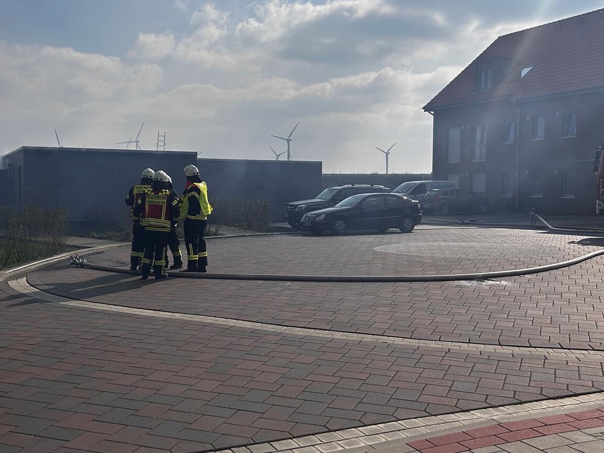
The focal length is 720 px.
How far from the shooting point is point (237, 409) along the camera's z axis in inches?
202

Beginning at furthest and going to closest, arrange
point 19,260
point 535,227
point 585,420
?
point 535,227 > point 19,260 > point 585,420

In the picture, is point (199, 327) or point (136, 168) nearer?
point (199, 327)

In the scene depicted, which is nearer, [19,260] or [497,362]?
[497,362]

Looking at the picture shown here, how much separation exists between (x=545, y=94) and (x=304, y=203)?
17.6 m

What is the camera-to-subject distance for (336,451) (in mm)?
4422

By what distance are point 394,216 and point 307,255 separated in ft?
27.4

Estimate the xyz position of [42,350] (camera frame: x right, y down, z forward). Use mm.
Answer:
(-2476, 1178, 6810)

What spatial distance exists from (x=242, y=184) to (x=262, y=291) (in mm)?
21728

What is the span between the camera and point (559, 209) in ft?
116

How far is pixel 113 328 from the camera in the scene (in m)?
7.84

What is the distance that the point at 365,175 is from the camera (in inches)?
2089

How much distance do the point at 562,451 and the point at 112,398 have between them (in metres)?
3.12

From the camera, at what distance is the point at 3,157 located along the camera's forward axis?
102 feet

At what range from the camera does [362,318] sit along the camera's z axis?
844cm

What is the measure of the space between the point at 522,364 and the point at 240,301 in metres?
4.12

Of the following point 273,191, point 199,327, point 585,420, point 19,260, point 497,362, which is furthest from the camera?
point 273,191

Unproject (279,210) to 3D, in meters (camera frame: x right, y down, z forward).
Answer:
(-1.01, -0.74, 32.70)

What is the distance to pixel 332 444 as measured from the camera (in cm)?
453

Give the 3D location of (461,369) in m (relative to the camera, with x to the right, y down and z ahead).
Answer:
(1.36, 1.22, 6.23)

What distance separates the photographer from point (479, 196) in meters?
36.6

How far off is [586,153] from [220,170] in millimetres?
17190

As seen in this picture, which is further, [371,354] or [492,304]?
[492,304]
